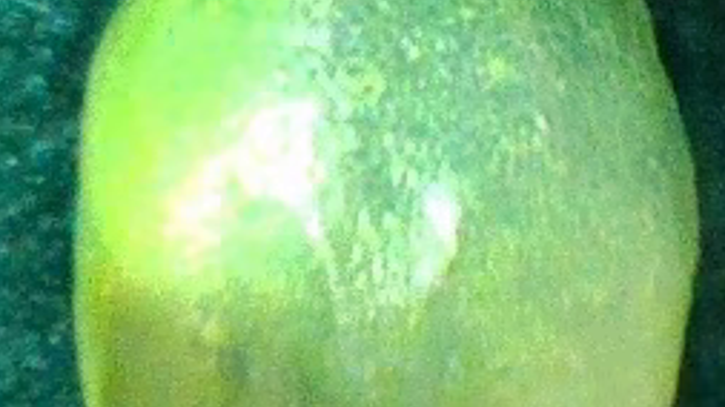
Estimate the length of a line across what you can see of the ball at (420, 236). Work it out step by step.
Physical span: about 5.8 cm
Edge pixels: (75, 225), (696, 245)
Span in pixels = sqrt((696 - 75)^2 + (245 - 225)^2) = 621 px
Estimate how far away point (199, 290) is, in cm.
15.1
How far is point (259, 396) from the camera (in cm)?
15.1
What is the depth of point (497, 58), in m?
0.148
